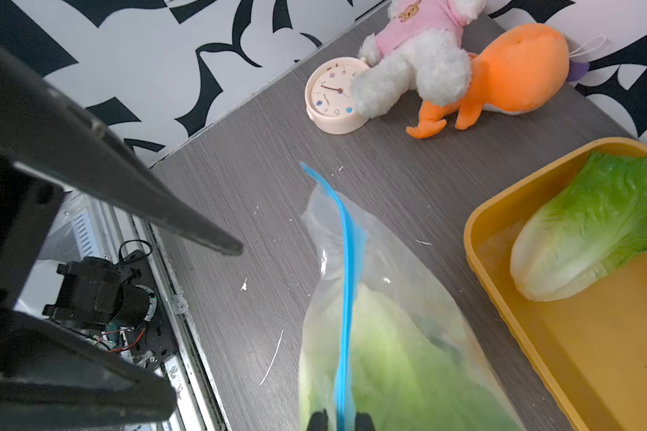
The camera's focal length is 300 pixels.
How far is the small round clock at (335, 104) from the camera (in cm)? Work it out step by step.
True size ≈ 13.1 cm
Opposite edges: (334, 134), (337, 58)
Size in pixels = √((337 - 334)² + (134 - 58)²) = 76 px
Depth = focal length · true size / size in pixels = 300 · 13.1 / 76 = 51.7 cm
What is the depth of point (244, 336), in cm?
46.5
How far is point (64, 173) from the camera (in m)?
0.078
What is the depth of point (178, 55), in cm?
54.7
